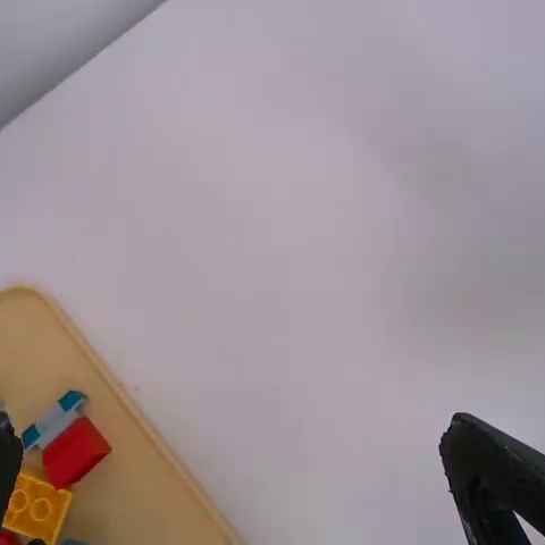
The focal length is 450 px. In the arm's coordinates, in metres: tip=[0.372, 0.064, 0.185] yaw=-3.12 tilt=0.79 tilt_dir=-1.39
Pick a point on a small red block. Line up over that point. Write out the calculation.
Small red block: pixel (77, 451)
Where the gripper would land: (283, 428)
Offset right in the picture ≈ -0.130 m
Offset up in the picture ≈ -0.012 m
Picture right, in the arm's axes = (cos(yaw), sin(yaw)) = (cos(-3.12), sin(-3.12)) = (-1.000, -0.022)
Picture up, in the arm's axes = (-sin(yaw), cos(yaw)) = (0.022, -1.000)
Move = offset right × picture right + offset up × picture up = -0.130 × (-1.000, -0.022) + (-0.012) × (0.022, -1.000) = (0.130, 0.015) m
Target = tip + move = (0.372, 0.064) + (0.130, 0.015) = (0.502, 0.079) m
Distance to move = √(0.130² + 0.015²) = 0.131 m
Lined up before the move (within 0.02 m)? 0.131 ≥ 0.02, so no
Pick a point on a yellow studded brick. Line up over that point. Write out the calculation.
Yellow studded brick: pixel (36, 506)
Where the gripper would land: (283, 428)
Offset right in the picture ≈ -0.156 m
Offset up in the picture ≈ -0.046 m
Picture right, in the arm's axes = (cos(yaw), sin(yaw)) = (cos(-3.12), sin(-3.12)) = (-1.000, -0.022)
Picture up, in the arm's axes = (-sin(yaw), cos(yaw)) = (0.022, -1.000)
Move = offset right × picture right + offset up × picture up = -0.156 × (-1.000, -0.022) + (-0.046) × (0.022, -1.000) = (0.155, 0.049) m
Target = tip + move = (0.372, 0.064) + (0.155, 0.049) = (0.527, 0.113) m
Distance to move = √(0.155² + 0.049²) = 0.163 m
Lined up before the move (within 0.02 m)? 0.163 ≥ 0.02, so no
